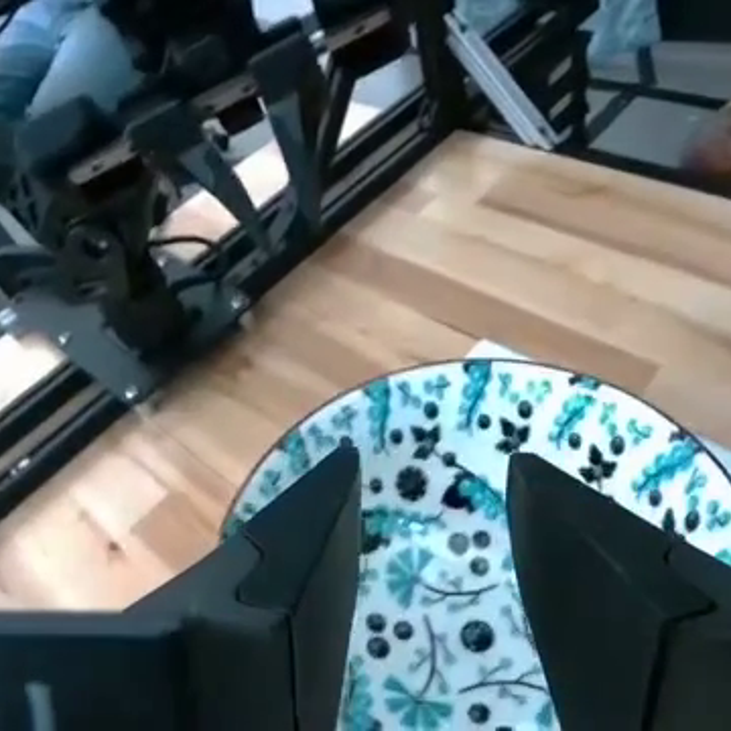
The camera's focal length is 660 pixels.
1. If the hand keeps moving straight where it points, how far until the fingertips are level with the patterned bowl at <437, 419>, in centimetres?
7.6
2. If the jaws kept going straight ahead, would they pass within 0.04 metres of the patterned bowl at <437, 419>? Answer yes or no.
Yes.
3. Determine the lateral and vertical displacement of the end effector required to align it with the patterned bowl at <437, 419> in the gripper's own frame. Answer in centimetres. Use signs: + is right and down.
[0.4, 2.2]
